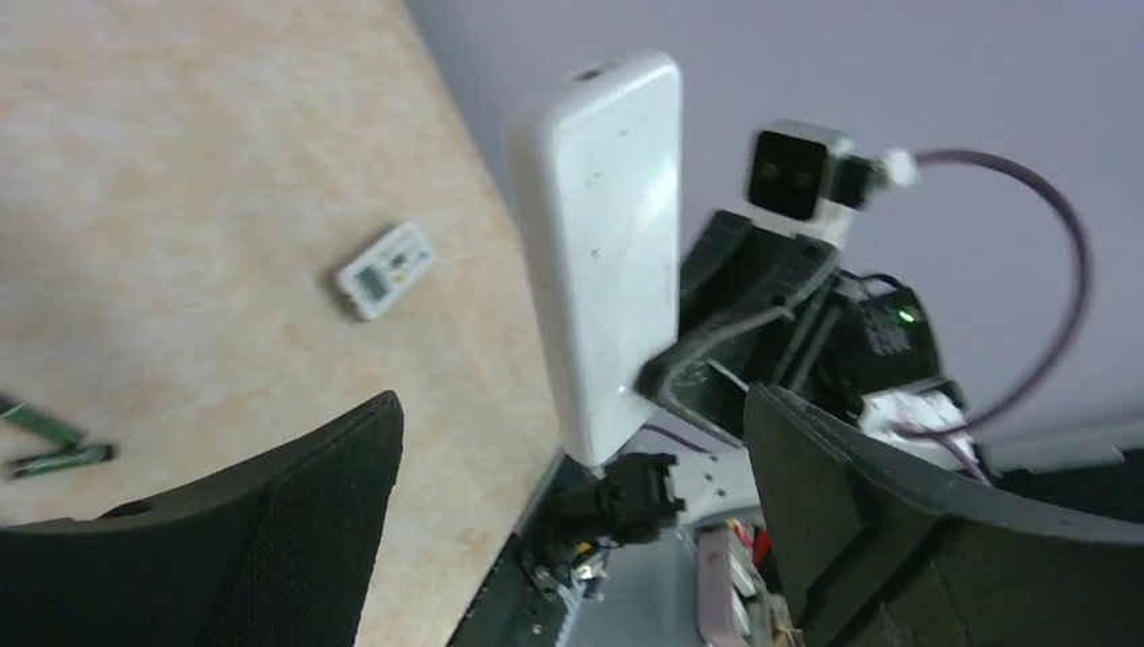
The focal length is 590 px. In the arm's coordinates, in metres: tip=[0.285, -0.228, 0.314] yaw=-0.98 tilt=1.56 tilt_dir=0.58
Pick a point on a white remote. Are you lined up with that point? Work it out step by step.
White remote: at (387, 268)
Going straight down, the gripper lands at: (60, 582)
Gap right in the picture ≈ 0.108 m
Gap up in the picture ≈ 0.291 m
Picture right, in the arm's axes = (cos(yaw), sin(yaw)) = (cos(-0.98), sin(-0.98)) = (0.557, -0.830)
Picture up, in the arm's axes = (-sin(yaw), cos(yaw)) = (0.830, 0.557)
Move = gap right × picture right + gap up × picture up = 0.108 × (0.557, -0.830) + 0.291 × (0.830, 0.557) = (0.302, 0.072) m
Goal = tip + move = (0.285, -0.228) + (0.302, 0.072) = (0.587, -0.156) m
Length of the move = √(0.302² + 0.072²) = 0.310 m
Lined up (within 0.02 m)? 0.310 ≥ 0.02, so no
